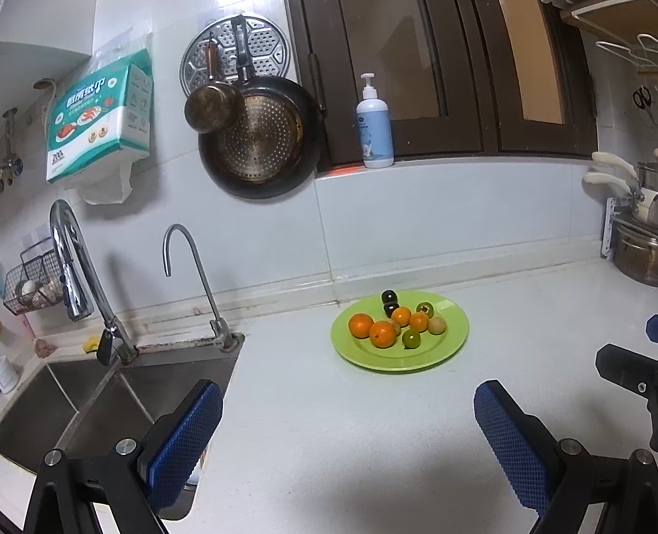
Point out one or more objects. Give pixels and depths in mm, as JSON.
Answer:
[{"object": "steel sink", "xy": [103, 406], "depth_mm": 432}, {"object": "green plate", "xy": [444, 353], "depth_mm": 379}]

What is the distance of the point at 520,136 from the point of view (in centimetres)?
55.4

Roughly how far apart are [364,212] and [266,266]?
0.218 meters

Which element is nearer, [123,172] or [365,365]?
[365,365]

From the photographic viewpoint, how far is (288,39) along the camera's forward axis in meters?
0.438

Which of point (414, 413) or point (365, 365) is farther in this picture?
point (365, 365)

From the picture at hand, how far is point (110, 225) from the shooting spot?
1.806 feet

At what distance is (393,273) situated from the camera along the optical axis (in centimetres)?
59.1

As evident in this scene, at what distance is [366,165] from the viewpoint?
0.556 metres

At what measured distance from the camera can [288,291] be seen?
0.603 metres

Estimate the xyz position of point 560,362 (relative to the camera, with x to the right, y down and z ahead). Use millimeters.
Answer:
(321, 126, 319)

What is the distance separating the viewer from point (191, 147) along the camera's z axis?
504mm

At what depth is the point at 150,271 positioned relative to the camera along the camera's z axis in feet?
1.948

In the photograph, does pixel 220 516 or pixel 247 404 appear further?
pixel 247 404

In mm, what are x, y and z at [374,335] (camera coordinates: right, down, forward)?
(65, 99, 429)

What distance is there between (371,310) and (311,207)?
21.7cm

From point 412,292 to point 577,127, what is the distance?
2.070 ft

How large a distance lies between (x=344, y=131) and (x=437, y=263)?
0.322 m
